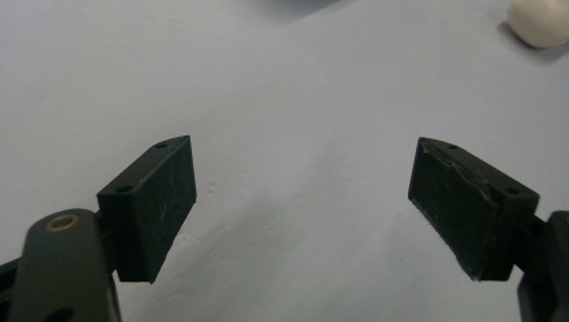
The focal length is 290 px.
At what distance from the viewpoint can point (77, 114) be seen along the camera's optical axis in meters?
0.156

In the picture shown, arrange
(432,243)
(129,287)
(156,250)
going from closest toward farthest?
(156,250), (129,287), (432,243)

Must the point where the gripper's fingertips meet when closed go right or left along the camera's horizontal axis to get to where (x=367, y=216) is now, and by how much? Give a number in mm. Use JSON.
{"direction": "right", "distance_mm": 36}

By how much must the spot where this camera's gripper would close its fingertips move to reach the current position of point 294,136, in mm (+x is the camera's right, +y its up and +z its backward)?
(1, 9, -55)

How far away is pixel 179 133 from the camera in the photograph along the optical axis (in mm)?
156

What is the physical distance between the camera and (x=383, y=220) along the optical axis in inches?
5.62

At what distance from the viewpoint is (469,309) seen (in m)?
0.126

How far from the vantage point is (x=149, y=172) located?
7.8cm

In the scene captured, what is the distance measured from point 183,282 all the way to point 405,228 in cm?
10.5

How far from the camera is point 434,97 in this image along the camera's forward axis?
188 mm

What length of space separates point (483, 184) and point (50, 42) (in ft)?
0.778

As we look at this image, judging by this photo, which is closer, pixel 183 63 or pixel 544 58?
pixel 183 63

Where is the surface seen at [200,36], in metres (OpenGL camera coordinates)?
(-0.057, 0.084, -0.196)

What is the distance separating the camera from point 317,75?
18.7 centimetres

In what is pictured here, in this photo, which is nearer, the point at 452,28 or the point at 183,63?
the point at 183,63

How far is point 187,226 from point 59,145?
80mm

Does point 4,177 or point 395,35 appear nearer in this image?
point 4,177

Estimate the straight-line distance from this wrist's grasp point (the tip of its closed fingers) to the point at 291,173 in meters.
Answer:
0.044

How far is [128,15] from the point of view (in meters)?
0.200

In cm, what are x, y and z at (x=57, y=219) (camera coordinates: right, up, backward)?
(-5.4, -1.4, -6.9)

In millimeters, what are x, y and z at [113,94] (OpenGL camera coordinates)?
(-97, 38, -165)

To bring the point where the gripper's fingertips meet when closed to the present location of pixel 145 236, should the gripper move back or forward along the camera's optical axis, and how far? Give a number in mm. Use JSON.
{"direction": "back", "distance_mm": 34}

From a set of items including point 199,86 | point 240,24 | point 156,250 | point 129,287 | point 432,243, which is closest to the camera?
point 156,250

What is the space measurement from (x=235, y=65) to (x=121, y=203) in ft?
0.448

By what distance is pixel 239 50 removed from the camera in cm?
19.2

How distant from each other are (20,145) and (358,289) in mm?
176

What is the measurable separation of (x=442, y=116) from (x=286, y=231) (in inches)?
4.85
